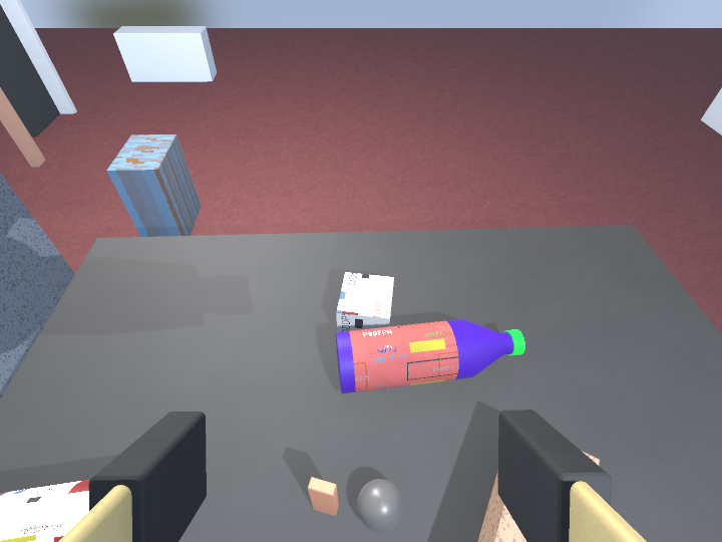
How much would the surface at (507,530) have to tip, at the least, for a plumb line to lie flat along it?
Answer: roughly 90°
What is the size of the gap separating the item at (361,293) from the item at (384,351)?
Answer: roughly 0.6 cm
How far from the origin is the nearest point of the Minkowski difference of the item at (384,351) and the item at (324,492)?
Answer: roughly 10.0 cm
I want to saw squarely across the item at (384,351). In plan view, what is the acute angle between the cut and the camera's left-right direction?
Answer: roughly 81°
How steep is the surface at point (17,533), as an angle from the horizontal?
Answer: roughly 17°
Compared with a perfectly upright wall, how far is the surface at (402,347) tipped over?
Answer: roughly 73°
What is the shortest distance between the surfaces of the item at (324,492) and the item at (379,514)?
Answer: roughly 1.8 cm
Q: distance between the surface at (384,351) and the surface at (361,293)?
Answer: roughly 9.7 cm
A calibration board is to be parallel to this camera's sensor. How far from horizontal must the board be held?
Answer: roughly 43°
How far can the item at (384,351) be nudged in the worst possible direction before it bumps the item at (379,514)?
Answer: roughly 9.0 cm
